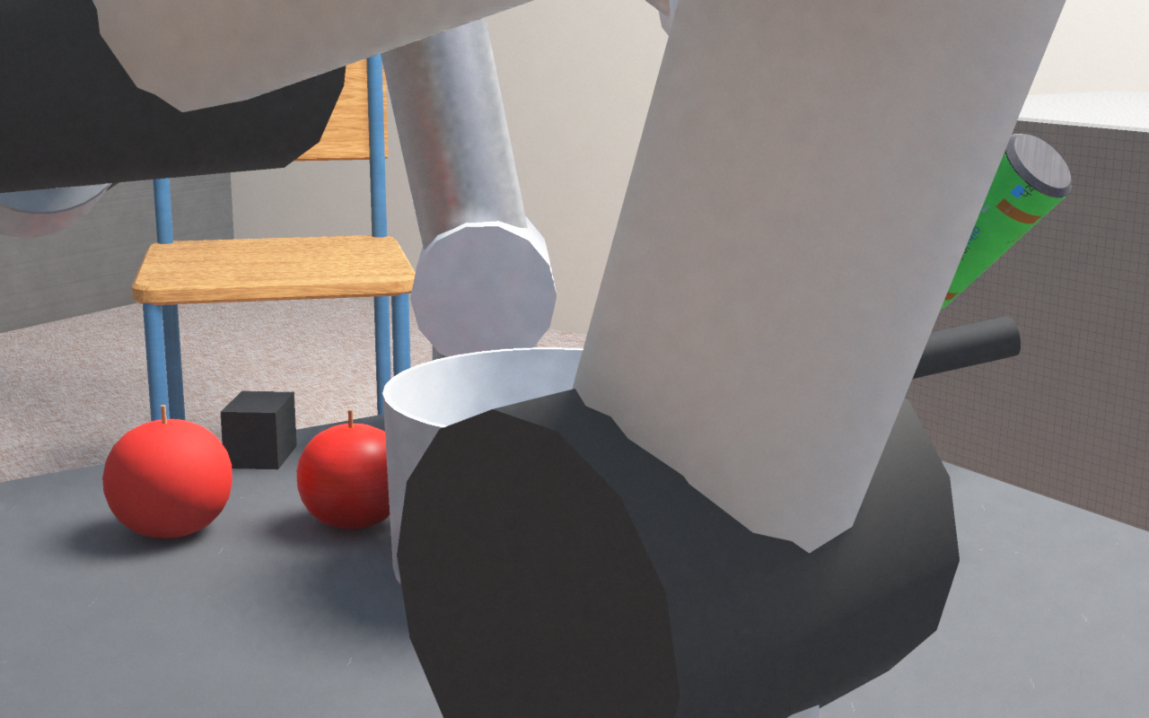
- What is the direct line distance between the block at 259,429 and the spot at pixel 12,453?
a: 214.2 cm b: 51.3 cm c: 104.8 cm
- a
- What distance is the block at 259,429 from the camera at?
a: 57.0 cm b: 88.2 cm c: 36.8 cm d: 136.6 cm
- b
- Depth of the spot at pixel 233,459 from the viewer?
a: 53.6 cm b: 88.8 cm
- b
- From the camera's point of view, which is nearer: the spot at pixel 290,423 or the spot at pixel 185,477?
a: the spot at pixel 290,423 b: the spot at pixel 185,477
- b
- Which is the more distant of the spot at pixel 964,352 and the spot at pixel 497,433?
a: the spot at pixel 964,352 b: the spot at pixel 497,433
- a
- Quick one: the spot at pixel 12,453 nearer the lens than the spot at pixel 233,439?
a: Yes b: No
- b
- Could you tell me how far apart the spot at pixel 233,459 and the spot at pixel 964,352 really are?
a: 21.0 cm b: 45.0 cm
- b
